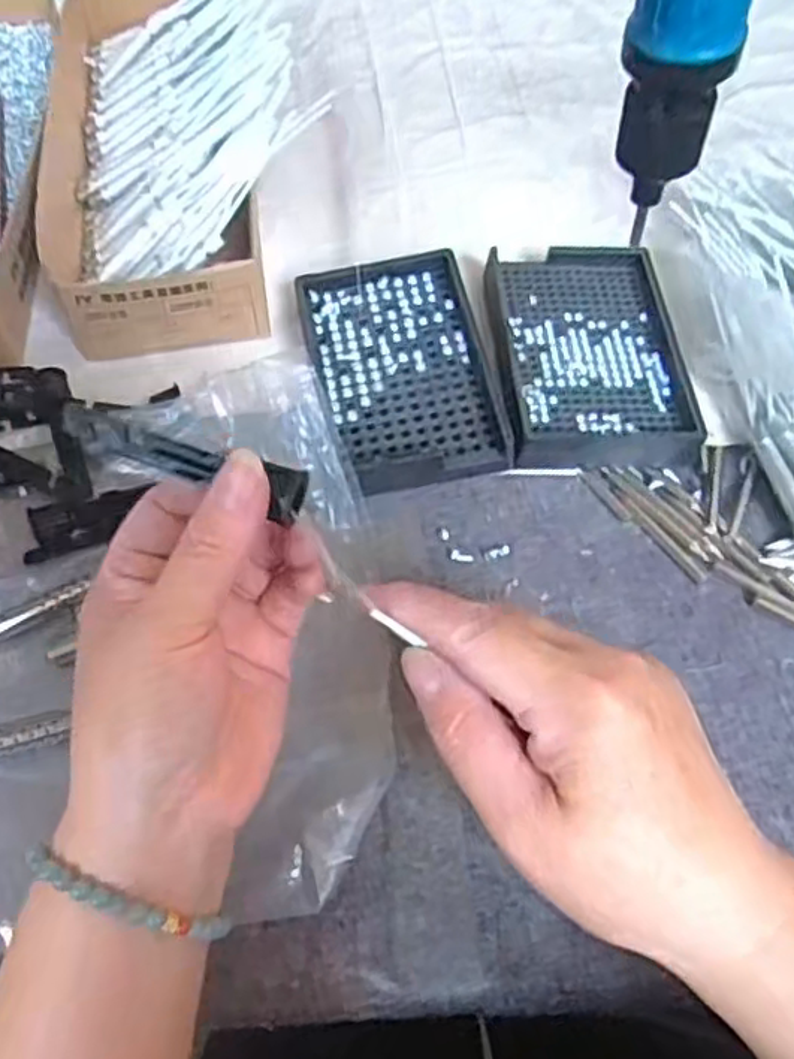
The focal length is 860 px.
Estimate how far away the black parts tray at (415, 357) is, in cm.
44.6
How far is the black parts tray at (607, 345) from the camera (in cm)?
45.1
